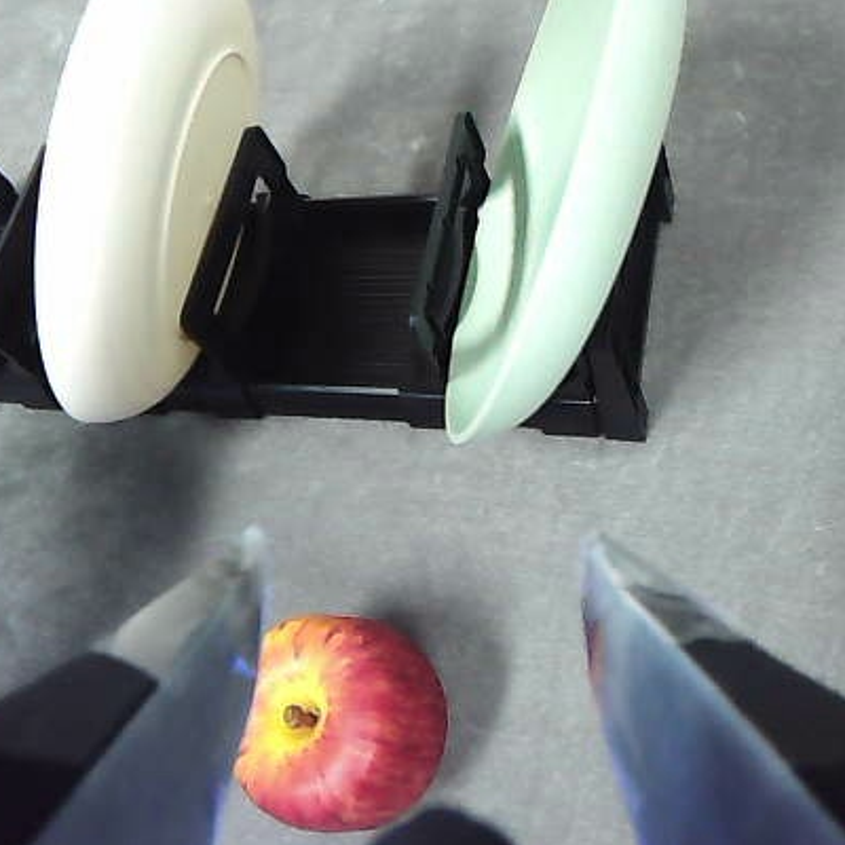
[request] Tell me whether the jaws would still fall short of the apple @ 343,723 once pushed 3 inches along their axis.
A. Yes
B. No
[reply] A
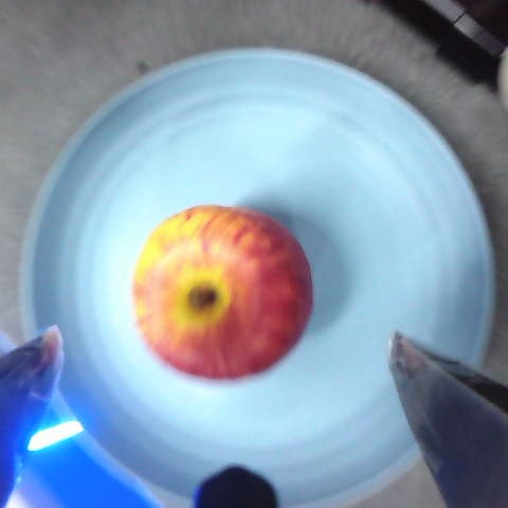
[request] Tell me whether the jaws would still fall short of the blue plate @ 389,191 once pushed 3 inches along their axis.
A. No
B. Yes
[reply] B
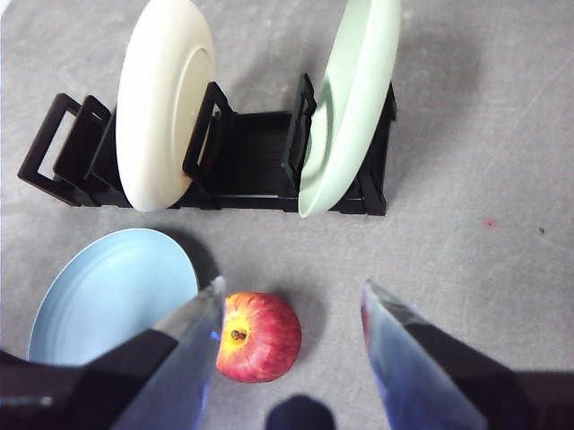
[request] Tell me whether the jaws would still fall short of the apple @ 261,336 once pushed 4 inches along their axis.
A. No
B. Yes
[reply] B
